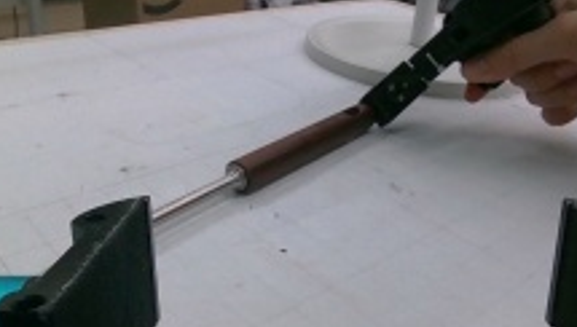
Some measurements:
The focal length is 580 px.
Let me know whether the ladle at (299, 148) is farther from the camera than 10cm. yes
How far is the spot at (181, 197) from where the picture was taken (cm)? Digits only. 29.5
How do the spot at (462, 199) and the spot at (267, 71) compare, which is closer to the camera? spot at (462, 199)
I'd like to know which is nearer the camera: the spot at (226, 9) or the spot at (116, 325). spot at (116, 325)
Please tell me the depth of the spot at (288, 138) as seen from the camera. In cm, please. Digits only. 32.9
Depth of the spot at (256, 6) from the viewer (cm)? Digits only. 258.7
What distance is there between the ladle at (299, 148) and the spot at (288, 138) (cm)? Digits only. 0.9
